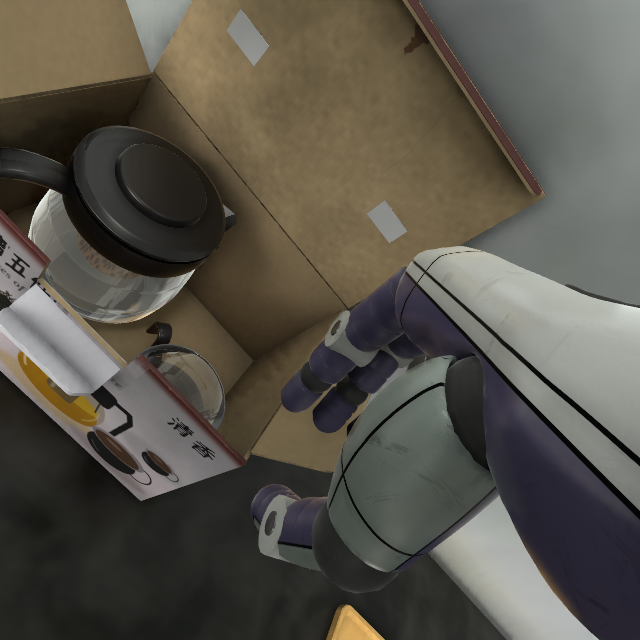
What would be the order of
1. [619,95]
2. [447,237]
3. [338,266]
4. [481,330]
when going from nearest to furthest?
[481,330] → [619,95] → [447,237] → [338,266]

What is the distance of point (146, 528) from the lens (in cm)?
28.8

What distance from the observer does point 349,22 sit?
0.227 metres

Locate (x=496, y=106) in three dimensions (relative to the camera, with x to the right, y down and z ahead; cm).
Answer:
(9.4, -11.3, 23.5)

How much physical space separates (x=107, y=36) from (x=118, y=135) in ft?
0.176

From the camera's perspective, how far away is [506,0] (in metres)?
0.210

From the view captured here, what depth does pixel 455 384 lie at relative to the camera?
0.268 ft

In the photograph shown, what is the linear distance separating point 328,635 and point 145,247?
319 mm

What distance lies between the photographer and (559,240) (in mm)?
259

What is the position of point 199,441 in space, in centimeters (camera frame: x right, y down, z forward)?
(-6.0, 6.1, 22.2)

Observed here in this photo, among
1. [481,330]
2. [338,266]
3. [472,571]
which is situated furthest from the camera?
[472,571]

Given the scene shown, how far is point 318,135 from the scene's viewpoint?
266 mm

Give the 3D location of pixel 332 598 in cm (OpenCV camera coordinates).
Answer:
(1.0, 22.9, 36.3)

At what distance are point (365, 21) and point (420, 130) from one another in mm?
60

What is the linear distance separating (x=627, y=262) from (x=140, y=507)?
33.4 centimetres

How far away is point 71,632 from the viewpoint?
241 mm

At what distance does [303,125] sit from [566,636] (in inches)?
22.04

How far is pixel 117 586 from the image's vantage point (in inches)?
10.41

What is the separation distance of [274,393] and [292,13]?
0.698 feet

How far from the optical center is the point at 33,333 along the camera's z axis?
0.203 meters

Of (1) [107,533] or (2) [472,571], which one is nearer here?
(1) [107,533]

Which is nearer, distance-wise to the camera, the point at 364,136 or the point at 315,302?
the point at 364,136

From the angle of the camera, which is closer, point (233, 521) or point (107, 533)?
point (107, 533)
